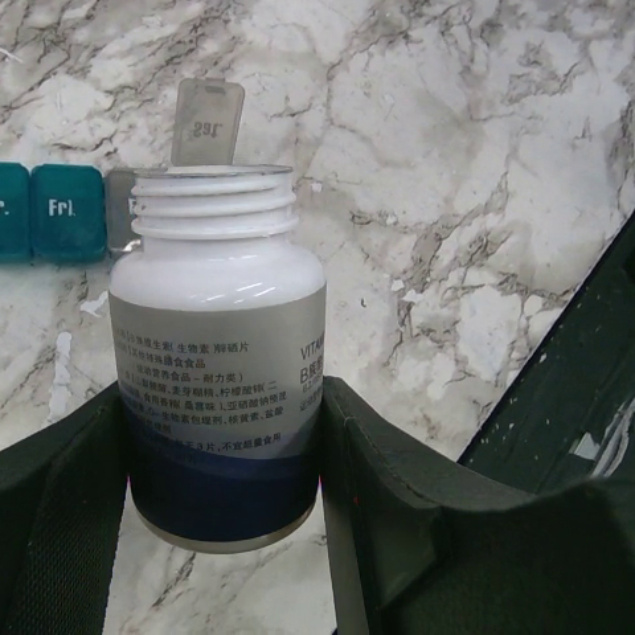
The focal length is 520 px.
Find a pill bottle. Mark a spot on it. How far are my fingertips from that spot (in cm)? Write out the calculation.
Where the fingertips would meet: pixel (227, 389), depth ≈ 14.9 cm
Pill bottle: pixel (216, 304), depth ≈ 9.9 cm
Forward = object depth - fingertip depth = 9.9 - 14.9 = -5.0 cm
Right of the fingertips ≈ 0.0 cm
Down from the fingertips ≈ -2.2 cm
Distance = √(forward² + right² + down²) = √((-5.0)² + 0.0² + (-2.2)²) = 5.5 cm
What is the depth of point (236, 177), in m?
0.100
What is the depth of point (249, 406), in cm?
10.7
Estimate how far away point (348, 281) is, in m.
0.268
